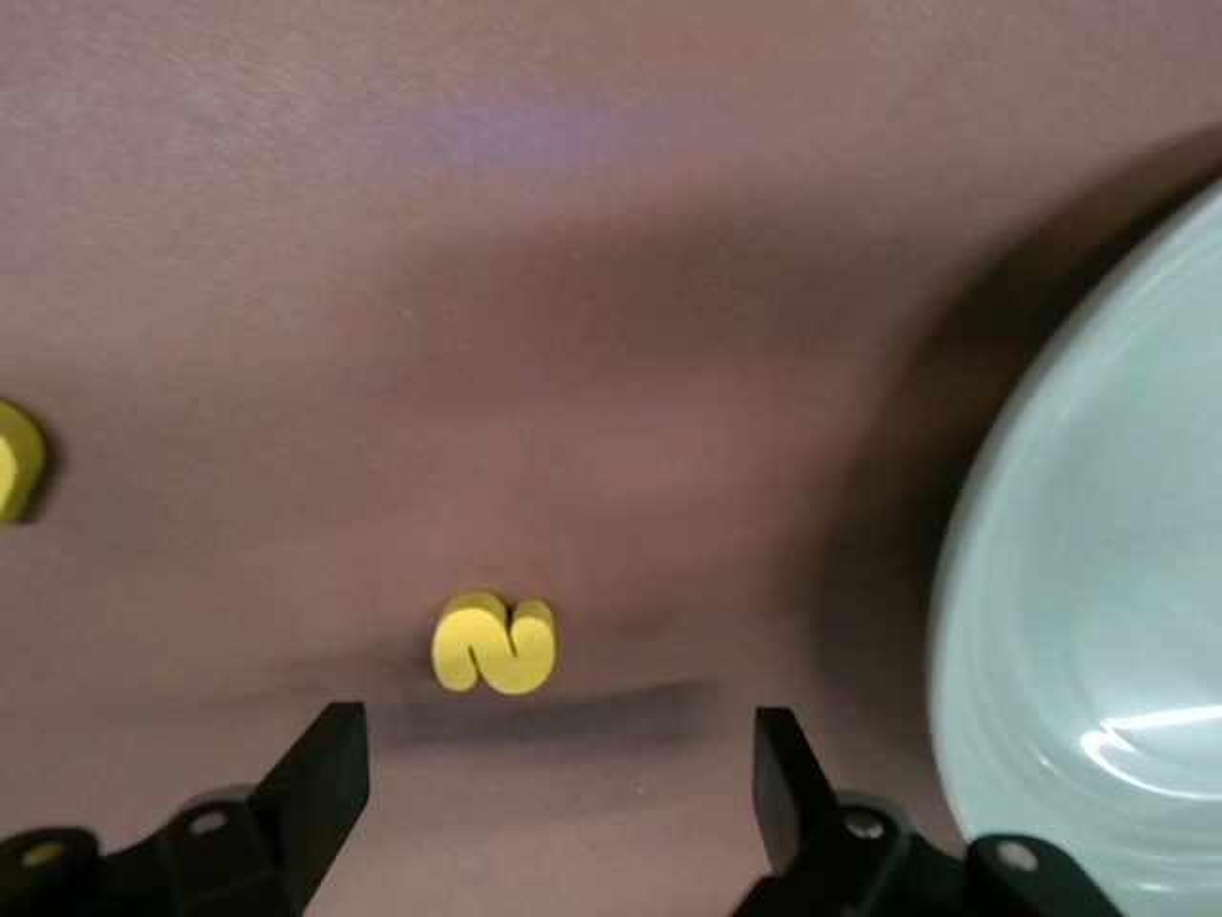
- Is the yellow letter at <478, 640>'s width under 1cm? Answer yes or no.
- No
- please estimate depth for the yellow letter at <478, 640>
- The picture puts the yellow letter at <478, 640> at a depth of 14.9cm.
